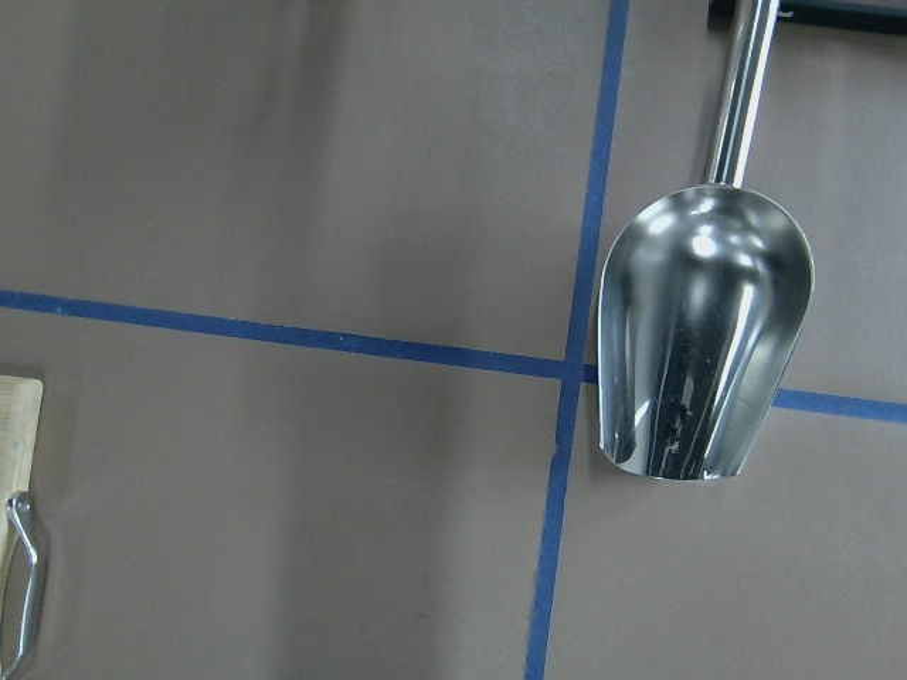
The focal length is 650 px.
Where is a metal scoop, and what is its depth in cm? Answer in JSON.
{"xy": [706, 279], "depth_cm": 31.7}
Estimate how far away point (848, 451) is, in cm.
34.0
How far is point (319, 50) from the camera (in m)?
0.370
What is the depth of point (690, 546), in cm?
34.2
